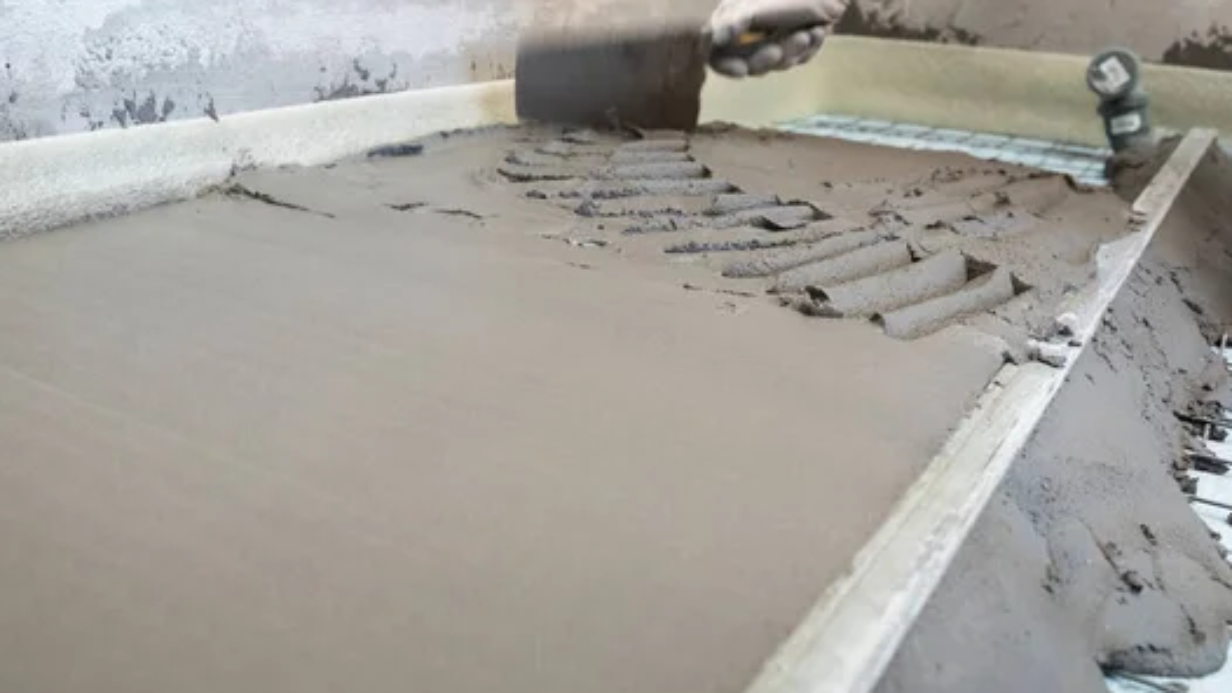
Question: Need depth of the metal trowel from the camera.
Answer: About 141.7 cm

Question: Need depth of the white work glove from the camera.
Answer: About 129.2 cm

Question: Need depth of point (8, 73) from the camera.
Answer: About 106.5 cm

Question: Need depth of point (783, 441) from the camera.
Answer: About 83.1 cm

Question: Need depth of point (12, 506) from the camera.
Answer: About 77.3 cm

